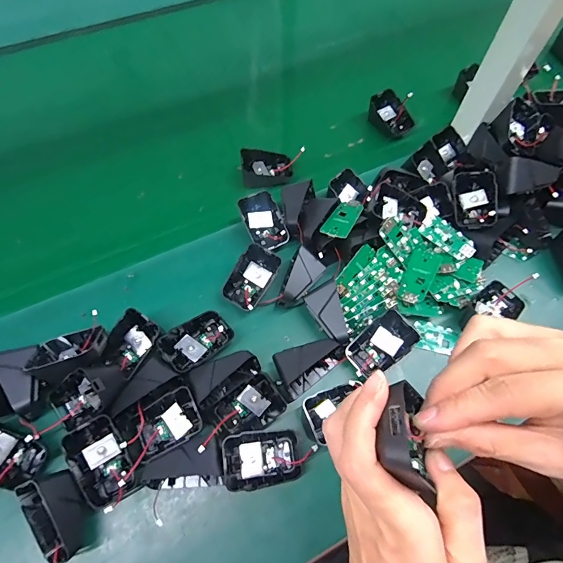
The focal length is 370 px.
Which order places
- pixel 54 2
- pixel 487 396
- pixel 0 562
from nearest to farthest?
pixel 487 396 < pixel 0 562 < pixel 54 2

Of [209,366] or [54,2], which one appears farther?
[54,2]

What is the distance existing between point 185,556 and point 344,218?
36.0cm

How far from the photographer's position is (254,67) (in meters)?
0.820

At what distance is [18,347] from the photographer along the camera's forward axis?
0.368 meters

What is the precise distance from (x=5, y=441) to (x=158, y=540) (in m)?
0.165

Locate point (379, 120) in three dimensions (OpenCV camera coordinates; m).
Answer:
(0.144, -0.234, 0.540)

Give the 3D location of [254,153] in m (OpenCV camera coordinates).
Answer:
(-0.035, -0.170, 0.494)

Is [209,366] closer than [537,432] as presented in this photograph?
No

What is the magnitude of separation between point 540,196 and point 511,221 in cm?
6.2

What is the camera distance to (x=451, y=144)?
0.510m

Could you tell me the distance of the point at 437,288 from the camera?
40.8 cm

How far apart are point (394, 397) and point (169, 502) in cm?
26.7

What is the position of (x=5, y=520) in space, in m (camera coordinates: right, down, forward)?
(-0.231, 0.201, 0.317)

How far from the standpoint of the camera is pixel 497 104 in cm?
45.3

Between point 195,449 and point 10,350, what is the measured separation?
206 mm

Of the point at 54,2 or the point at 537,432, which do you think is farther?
the point at 54,2

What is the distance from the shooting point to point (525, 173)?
41.0 cm

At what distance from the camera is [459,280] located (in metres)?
0.413

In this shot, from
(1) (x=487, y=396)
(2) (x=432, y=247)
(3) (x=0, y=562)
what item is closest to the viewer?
(1) (x=487, y=396)

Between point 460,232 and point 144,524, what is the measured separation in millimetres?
437

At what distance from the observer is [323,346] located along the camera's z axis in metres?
0.368

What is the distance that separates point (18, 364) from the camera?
355mm
